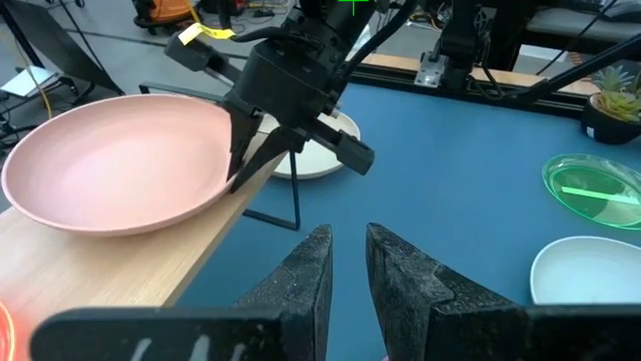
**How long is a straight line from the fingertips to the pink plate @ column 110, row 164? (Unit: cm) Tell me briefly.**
My estimate: 29.0 cm.

